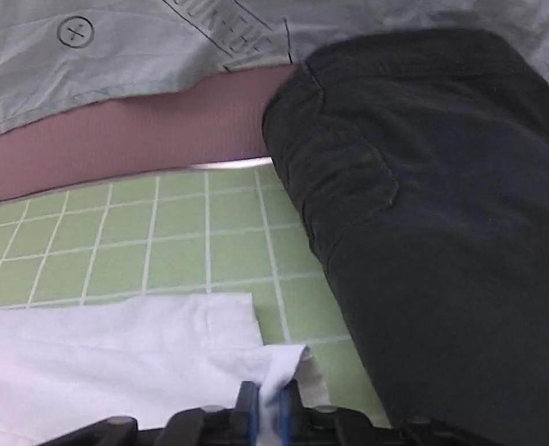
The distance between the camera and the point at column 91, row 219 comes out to 11.4 inches.
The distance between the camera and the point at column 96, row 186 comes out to 12.8 inches.
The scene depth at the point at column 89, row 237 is 10.8 inches.
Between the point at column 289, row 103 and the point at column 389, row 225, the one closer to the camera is the point at column 389, row 225.
